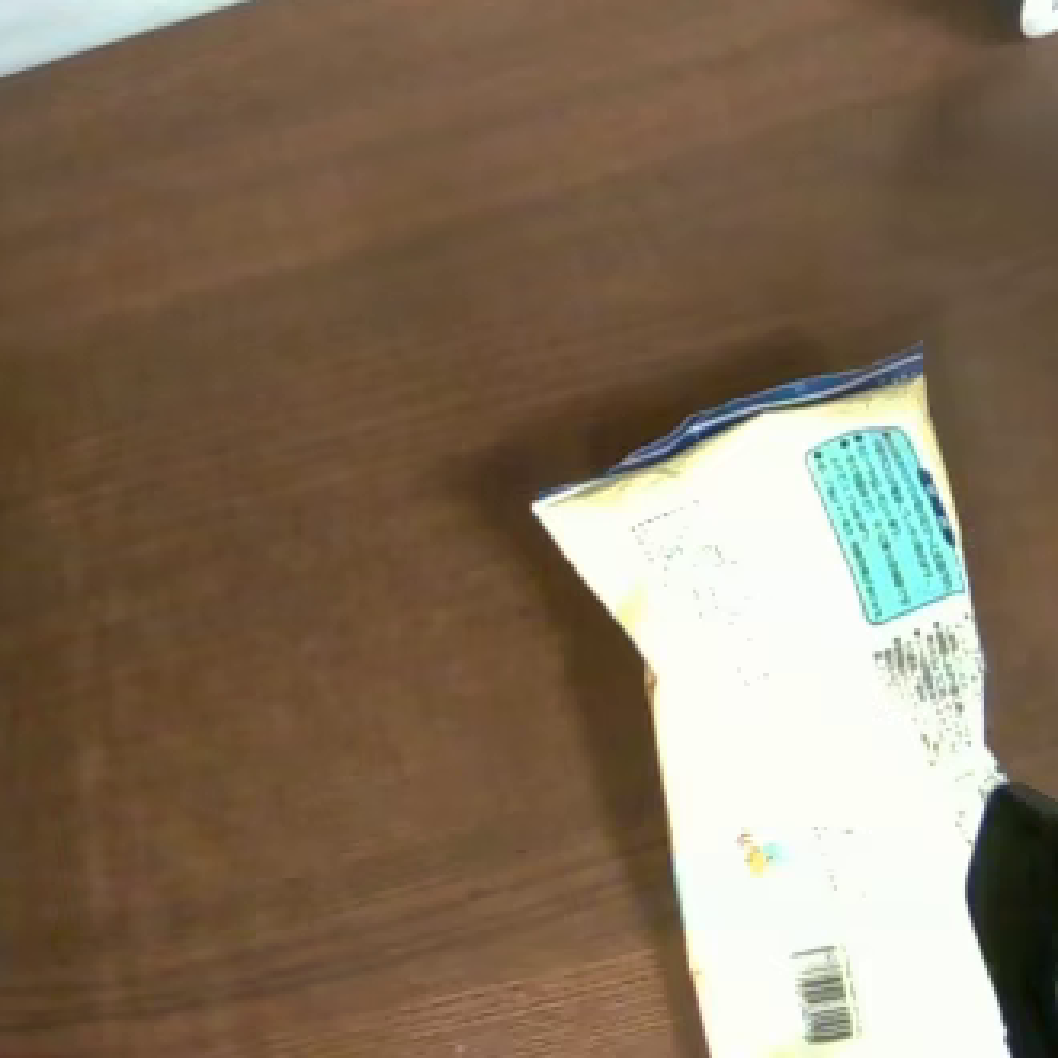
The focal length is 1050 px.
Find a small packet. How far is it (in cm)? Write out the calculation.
Location: (758, 543)
Endpoints: (661, 764), (981, 697)
Span in the image = √((981 - 661)² + (764 - 697)²) = 327 px
Real span ≈ 9.5 cm
Distance = focal length × real span / span in the image = 1050 × 9.5 / 327 = 30.5 cm
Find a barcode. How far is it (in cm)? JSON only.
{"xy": [822, 963], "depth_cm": 30.5}
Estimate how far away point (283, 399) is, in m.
0.413
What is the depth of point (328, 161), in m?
0.450
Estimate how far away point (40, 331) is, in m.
0.442
